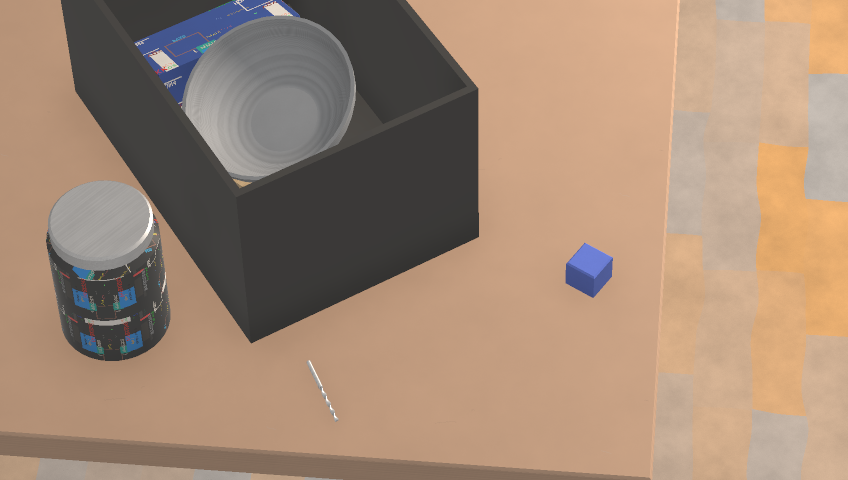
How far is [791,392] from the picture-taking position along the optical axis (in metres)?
3.145

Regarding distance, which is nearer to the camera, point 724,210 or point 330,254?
point 330,254

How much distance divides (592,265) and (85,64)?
433 millimetres

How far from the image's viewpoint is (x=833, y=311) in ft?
10.550

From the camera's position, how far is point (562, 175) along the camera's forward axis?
7.432ft

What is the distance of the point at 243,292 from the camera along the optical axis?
2.122 meters

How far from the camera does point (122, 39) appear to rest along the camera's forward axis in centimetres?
213.2

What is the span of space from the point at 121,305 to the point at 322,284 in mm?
157

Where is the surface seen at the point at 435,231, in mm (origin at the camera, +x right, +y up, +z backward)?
(9, 6, -2191)

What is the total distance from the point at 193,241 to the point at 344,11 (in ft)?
0.745

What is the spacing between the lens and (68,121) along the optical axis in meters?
2.310

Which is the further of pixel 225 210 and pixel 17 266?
pixel 17 266

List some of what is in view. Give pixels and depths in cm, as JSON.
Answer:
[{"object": "block", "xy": [589, 270], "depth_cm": 217.1}, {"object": "jar", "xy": [108, 270], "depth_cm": 207.4}]

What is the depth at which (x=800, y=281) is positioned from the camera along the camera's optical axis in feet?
10.641

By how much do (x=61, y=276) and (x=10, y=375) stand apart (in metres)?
0.106

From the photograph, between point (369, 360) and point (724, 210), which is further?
point (724, 210)

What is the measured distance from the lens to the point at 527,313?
7.147 ft

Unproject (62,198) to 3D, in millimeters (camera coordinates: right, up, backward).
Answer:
(-263, 30, -2097)
